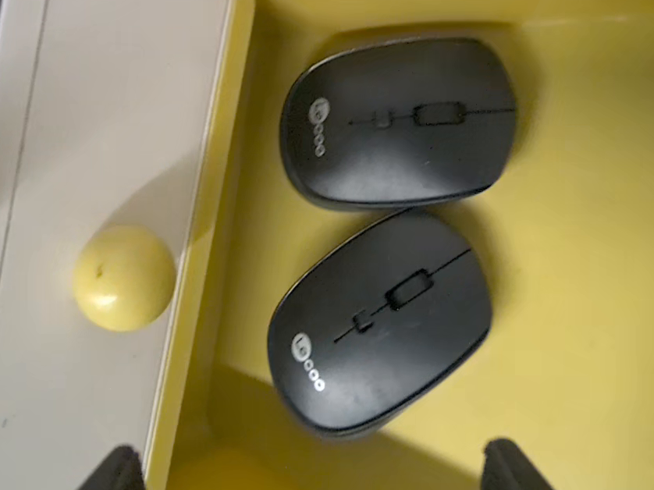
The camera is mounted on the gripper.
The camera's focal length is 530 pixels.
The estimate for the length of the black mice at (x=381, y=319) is 86 mm.
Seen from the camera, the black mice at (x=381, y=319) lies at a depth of 183 mm.
